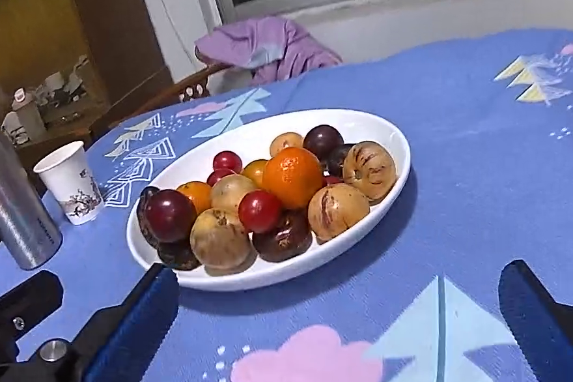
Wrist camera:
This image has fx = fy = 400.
> Which side of centre, right or left, is the only one the paper cup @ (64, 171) is present in?
left
> If the paper cup is the target, which direction of camera turn would worsen the aim, right or left?
right
